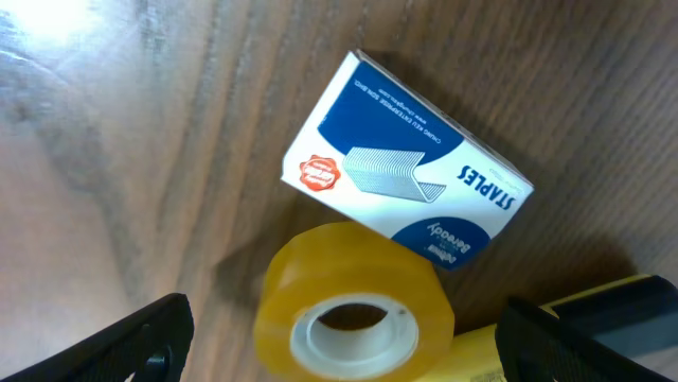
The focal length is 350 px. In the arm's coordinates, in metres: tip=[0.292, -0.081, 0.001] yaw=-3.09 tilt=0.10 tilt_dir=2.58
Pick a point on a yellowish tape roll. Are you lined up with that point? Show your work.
Yellowish tape roll: pixel (340, 266)
Where the gripper would land: (335, 277)
Error right in the image: about 0.000 m
Error up in the image: about 0.019 m
Image right, in the arm's axes = (cos(yaw), sin(yaw)) = (cos(-3.09), sin(-3.09)) = (-0.999, -0.052)
Image up, in the arm's axes = (-sin(yaw), cos(yaw)) = (0.052, -0.999)
Move = error right * image right + error up * image up = 0.000 * (-0.999, -0.052) + 0.019 * (0.052, -0.999) = (0.001, -0.019) m
Goal = tip + move = (0.292, -0.081) + (0.001, -0.019) = (0.293, -0.100) m
Length of the move = sqrt(0.001^2 + (-0.019)^2) = 0.019 m
Lined up (within 0.02 m)? 0.019 < 0.02, so yes
